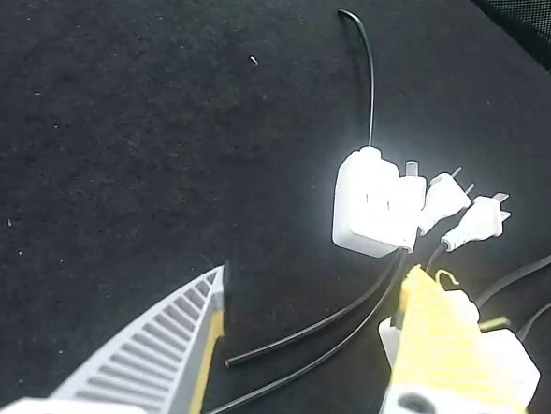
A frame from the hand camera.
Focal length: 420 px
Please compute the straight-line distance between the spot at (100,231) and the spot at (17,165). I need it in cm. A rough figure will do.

4 cm

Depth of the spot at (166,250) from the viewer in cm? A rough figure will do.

18 cm

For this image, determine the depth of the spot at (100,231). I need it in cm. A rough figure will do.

17 cm

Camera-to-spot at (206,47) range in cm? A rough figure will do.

24 cm

